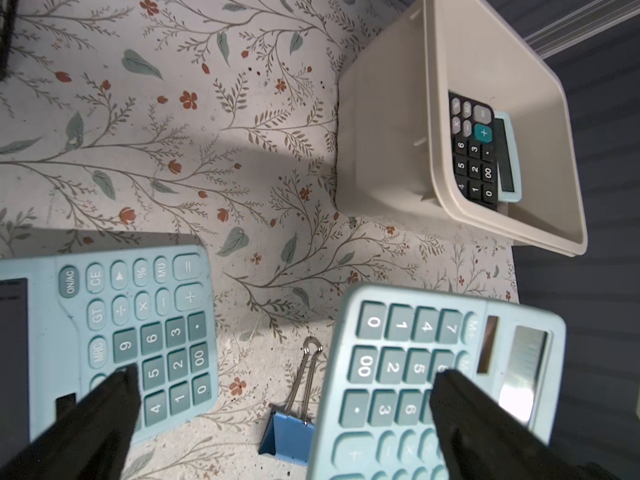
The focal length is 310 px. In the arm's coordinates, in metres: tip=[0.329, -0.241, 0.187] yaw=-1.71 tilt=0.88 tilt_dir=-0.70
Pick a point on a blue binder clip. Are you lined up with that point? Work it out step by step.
Blue binder clip: at (288, 434)
Where the gripper would land if lowered straight down: (163, 332)
Offset right in the image ≈ 0.111 m
Offset up in the image ≈ -0.084 m
Image right, in the arm's axes = (cos(yaw), sin(yaw)) = (cos(-1.71), sin(-1.71)) = (-0.139, -0.990)
Image up, in the arm's axes = (-sin(yaw), cos(yaw)) = (0.990, -0.139)
Move = offset right * image right + offset up * image up = 0.111 * (-0.139, -0.990) + (-0.084) * (0.990, -0.139) = (-0.099, -0.098) m
Goal = tip + move = (0.329, -0.241) + (-0.099, -0.098) = (0.230, -0.339) m
Length of the move = sqrt((-0.099)^2 + (-0.098)^2) = 0.139 m
Lined up (within 0.02 m)? 0.139 >= 0.02, so no
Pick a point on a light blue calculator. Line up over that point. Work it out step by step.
Light blue calculator: at (60, 318)
Where the gripper would land if lowered straight down: (163, 332)
Offset right in the image ≈ -0.061 m
Offset up in the image ≈ 0.012 m
Image right, in the arm's axes = (cos(yaw), sin(yaw)) = (cos(-1.71), sin(-1.71)) = (-0.139, -0.990)
Image up, in the arm's axes = (-sin(yaw), cos(yaw)) = (0.990, -0.139)
Move = offset right * image right + offset up * image up = -0.061 * (-0.139, -0.990) + 0.012 * (0.990, -0.139) = (0.020, 0.059) m
Goal = tip + move = (0.329, -0.241) + (0.020, 0.059) = (0.349, -0.182) m
Length of the move = sqrt(0.020^2 + 0.059^2) = 0.062 m
Lined up already (within 0.02 m)? 0.062 >= 0.02, so no
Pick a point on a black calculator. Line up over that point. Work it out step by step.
Black calculator: at (470, 112)
Where the gripper would land if lowered straight down: (163, 332)
Offset right in the image ≈ 0.278 m
Offset up in the image ≈ 0.200 m
Image right, in the arm's axes = (cos(yaw), sin(yaw)) = (cos(-1.71), sin(-1.71)) = (-0.139, -0.990)
Image up, in the arm's axes = (-sin(yaw), cos(yaw)) = (0.990, -0.139)
Move = offset right * image right + offset up * image up = 0.278 * (-0.139, -0.990) + 0.200 * (0.990, -0.139) = (0.159, -0.303) m
Goal = tip + move = (0.329, -0.241) + (0.159, -0.303) = (0.488, -0.544) m
Length of the move = sqrt(0.159^2 + (-0.303)^2) = 0.342 m
Lined up already (within 0.02 m)? 0.342 >= 0.02, so no
